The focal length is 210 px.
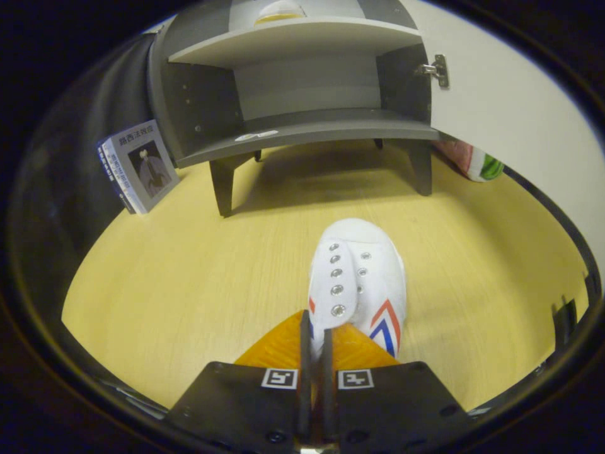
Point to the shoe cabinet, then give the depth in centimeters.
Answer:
[297,82], 39.3 centimeters

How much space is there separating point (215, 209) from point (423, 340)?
378 millimetres

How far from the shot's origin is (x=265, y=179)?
419 millimetres

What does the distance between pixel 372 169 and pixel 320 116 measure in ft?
0.52

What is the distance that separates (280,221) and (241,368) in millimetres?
243

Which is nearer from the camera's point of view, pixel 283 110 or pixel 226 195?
pixel 226 195

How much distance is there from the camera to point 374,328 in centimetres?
11.8

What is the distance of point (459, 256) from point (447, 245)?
22 millimetres

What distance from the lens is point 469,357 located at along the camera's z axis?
3.82 inches

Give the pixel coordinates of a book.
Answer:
(138,165)

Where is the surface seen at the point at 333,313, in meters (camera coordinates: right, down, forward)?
(0.019, 0.065, 0.123)

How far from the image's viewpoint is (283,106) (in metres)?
0.45

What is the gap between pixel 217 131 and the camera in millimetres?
315

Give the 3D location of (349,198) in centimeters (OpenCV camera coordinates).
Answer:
(7.3, -5.2, 31.4)

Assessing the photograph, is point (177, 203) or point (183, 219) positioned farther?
point (177, 203)

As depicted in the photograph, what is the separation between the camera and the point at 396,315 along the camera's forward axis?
123mm

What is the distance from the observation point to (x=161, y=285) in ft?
0.76

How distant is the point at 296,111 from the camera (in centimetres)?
45.4

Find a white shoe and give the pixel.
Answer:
(361, 277)
